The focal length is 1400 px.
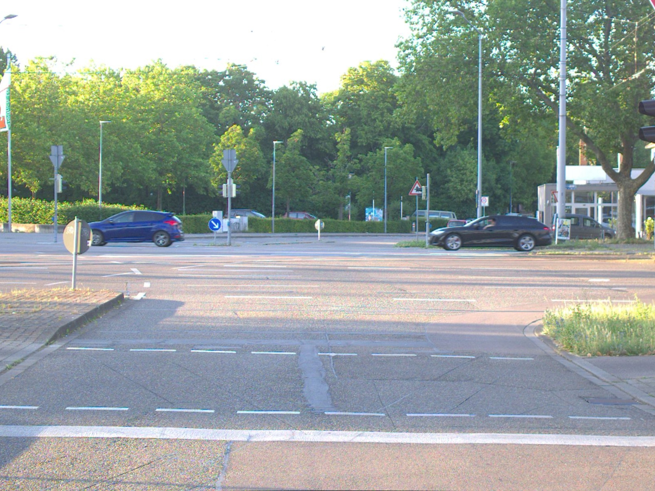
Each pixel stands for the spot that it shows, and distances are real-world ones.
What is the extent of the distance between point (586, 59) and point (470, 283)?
3803 cm

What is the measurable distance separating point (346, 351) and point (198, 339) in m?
2.02

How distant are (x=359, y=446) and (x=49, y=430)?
2296 millimetres

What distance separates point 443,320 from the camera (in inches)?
840

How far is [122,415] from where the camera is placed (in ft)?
36.6

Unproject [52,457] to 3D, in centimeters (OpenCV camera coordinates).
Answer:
(-179, 137, 912)

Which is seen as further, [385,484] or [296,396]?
[296,396]

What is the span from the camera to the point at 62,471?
341 inches

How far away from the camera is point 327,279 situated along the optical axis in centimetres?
3018

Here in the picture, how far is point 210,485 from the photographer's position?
27.3ft

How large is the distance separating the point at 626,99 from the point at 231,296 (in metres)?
41.4

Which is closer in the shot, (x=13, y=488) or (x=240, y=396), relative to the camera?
(x=13, y=488)

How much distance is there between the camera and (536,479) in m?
8.66

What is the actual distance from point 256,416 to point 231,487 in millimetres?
3103

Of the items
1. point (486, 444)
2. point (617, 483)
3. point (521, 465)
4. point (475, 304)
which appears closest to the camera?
point (617, 483)

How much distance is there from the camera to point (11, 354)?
15.0m

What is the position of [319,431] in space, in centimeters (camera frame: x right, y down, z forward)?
(-6, 139, 1061)

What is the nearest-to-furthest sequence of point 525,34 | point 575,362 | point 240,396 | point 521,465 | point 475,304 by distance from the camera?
1. point 521,465
2. point 240,396
3. point 575,362
4. point 475,304
5. point 525,34

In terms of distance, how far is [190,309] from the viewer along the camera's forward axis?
22.3 m

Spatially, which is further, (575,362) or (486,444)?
(575,362)

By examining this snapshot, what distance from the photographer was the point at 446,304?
80.7 feet

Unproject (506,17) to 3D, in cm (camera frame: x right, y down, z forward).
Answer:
(815, -1033, 6384)

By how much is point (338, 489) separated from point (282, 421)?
9.06ft
